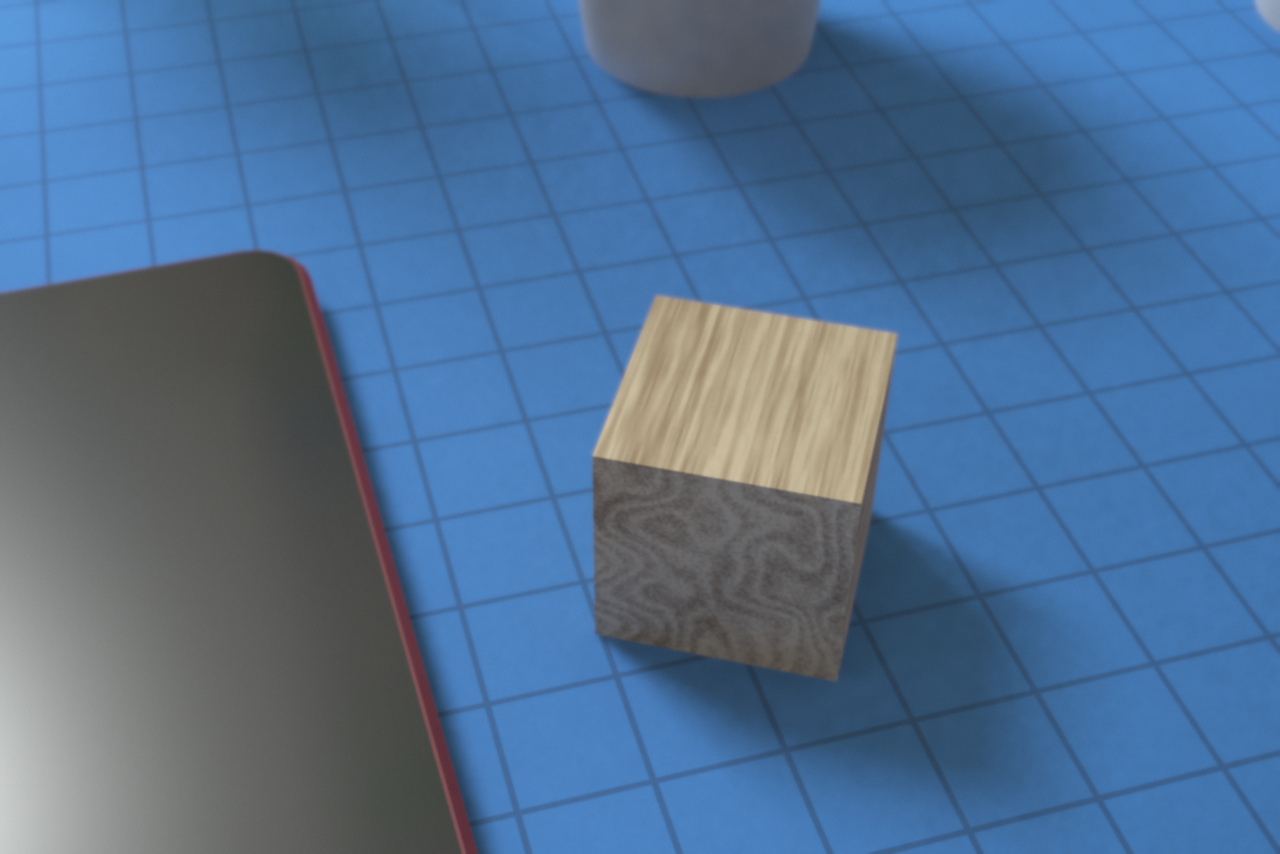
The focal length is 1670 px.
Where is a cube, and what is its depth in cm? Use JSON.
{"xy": [739, 485], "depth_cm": 21.2}
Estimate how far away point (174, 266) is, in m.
0.288
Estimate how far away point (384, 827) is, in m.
0.204
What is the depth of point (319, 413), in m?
0.261
